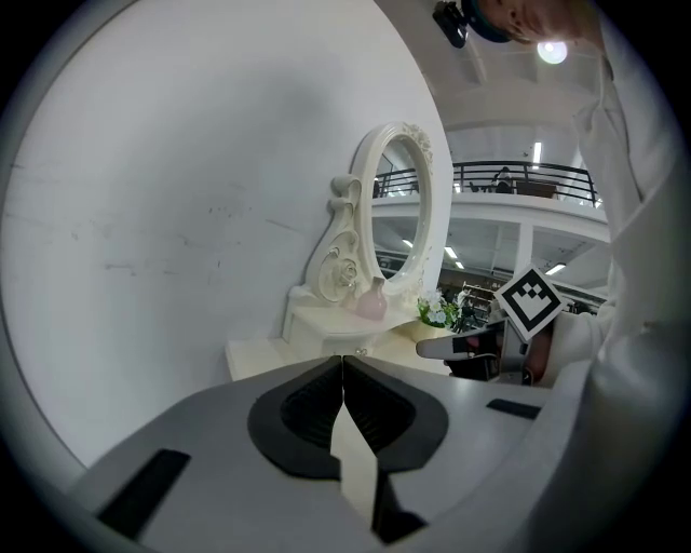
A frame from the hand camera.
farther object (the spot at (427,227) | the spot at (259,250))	the spot at (427,227)
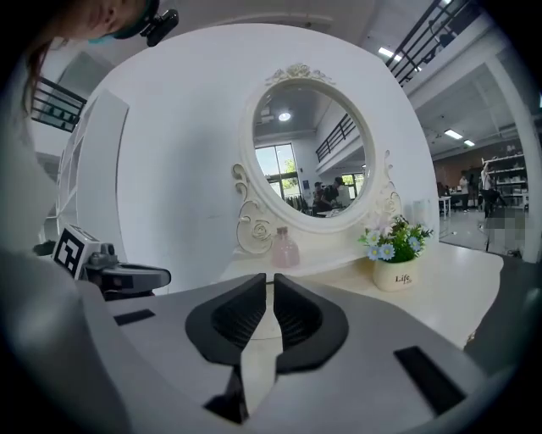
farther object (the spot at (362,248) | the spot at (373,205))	the spot at (373,205)
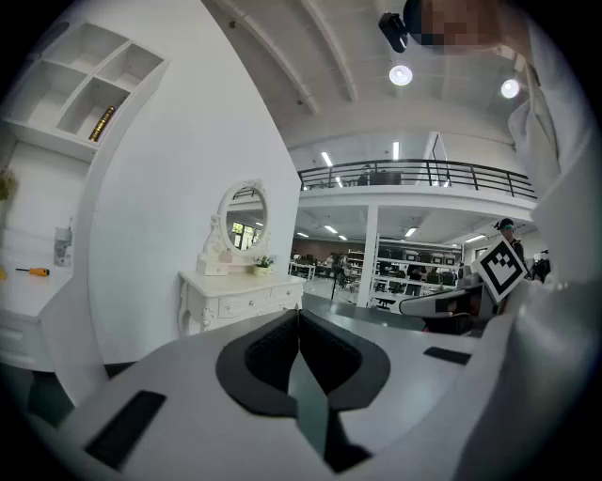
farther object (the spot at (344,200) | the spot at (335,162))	the spot at (335,162)
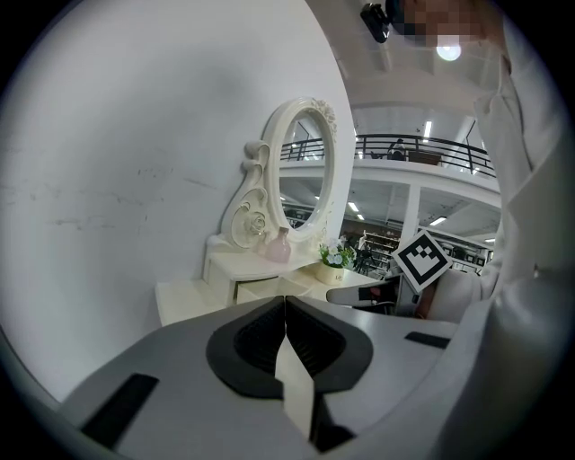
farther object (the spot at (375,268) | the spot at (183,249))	the spot at (375,268)
